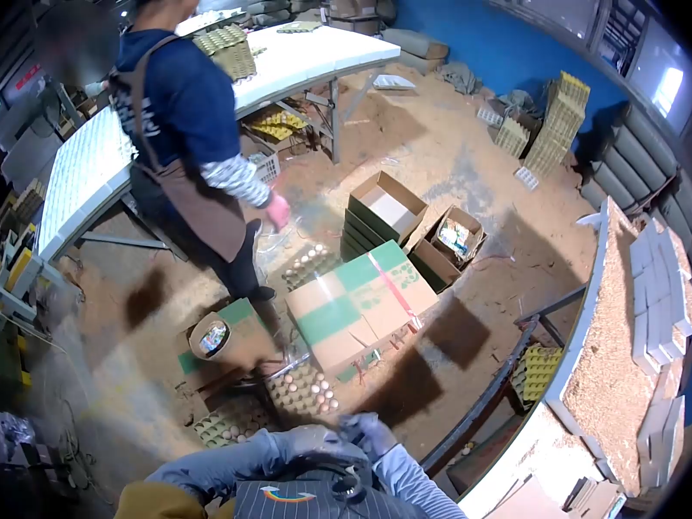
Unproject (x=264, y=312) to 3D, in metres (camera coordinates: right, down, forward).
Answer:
(-0.422, 0.274, 1.314)

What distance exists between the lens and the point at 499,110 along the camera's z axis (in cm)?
226.7

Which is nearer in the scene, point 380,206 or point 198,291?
point 380,206

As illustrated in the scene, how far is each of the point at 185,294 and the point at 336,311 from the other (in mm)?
1164

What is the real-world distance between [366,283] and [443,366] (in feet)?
2.753

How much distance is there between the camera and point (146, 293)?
143.9 cm

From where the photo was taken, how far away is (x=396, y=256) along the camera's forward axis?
0.908 meters

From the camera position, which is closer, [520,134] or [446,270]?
[446,270]

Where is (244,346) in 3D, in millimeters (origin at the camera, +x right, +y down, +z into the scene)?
(-445, 385, 1067)

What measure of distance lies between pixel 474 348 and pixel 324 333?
39.87 inches

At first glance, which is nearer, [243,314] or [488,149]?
[243,314]

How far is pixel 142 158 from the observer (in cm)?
53.9

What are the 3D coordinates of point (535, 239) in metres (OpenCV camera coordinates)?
(1.419, -0.144, 1.611)

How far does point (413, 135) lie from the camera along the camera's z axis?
2053mm

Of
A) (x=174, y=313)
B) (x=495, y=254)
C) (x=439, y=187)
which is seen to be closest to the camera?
(x=174, y=313)

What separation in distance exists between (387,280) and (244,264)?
60.0cm

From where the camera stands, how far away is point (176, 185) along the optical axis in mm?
573

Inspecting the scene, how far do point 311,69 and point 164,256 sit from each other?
4.965ft

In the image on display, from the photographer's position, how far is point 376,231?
3.261 ft

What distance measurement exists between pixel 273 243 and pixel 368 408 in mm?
1105

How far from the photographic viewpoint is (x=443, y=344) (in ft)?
4.569

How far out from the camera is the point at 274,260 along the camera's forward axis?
156.4 cm

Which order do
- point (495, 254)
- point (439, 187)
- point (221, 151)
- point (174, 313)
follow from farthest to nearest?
point (439, 187) > point (495, 254) > point (174, 313) > point (221, 151)
